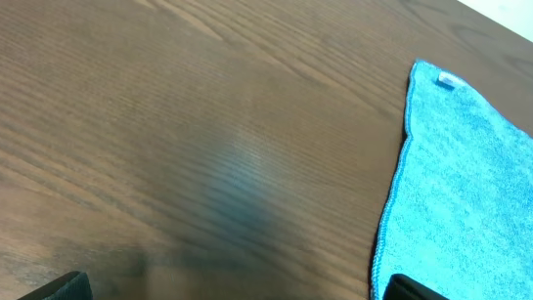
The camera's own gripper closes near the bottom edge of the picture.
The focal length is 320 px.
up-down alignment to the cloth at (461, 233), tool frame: Down: 8.6 centimetres.
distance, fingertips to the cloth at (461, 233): 25.5 centimetres.
